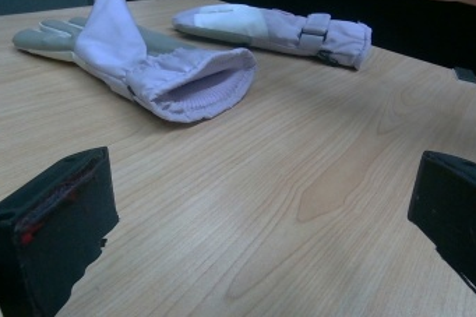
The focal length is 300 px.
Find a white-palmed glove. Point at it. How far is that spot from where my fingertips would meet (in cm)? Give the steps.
Where the fingertips would meet: pixel (259, 169), depth ~ 11.4 cm
White-palmed glove: pixel (334, 41), depth ~ 35.4 cm
Forward = object depth - fingertip depth = 35.4 - 11.4 = 24.0 cm
Right of the fingertips ~ 10.9 cm
Down from the fingertips ~ -13.5 cm
Total distance = sqrt(forward**2 + right**2 + down**2) = sqrt(24.0**2 + 10.9**2 + (-13.5)**2) = 29.6 cm
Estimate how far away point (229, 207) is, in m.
0.170
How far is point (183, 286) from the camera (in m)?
0.130
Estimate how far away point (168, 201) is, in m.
0.169
